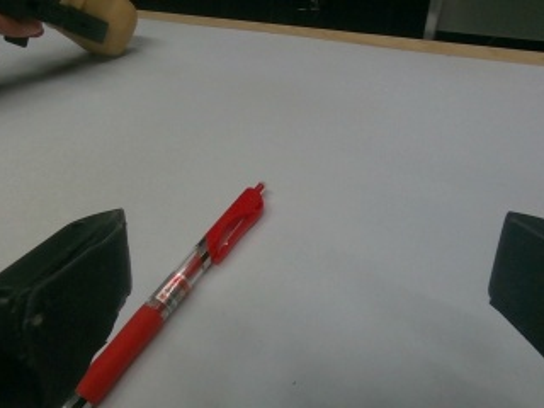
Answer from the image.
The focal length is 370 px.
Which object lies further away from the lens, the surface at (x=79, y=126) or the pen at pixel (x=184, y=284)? The surface at (x=79, y=126)
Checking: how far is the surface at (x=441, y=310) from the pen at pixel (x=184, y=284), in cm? 11.3 centimetres
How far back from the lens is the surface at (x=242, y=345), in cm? 15.1 centimetres
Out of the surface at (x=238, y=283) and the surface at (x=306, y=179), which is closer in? The surface at (x=238, y=283)
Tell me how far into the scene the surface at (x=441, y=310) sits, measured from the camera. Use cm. 15.8 centimetres
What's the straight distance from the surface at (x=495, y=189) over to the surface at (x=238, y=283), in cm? 15.6 centimetres
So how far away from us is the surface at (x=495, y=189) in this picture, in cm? 21.2 centimetres
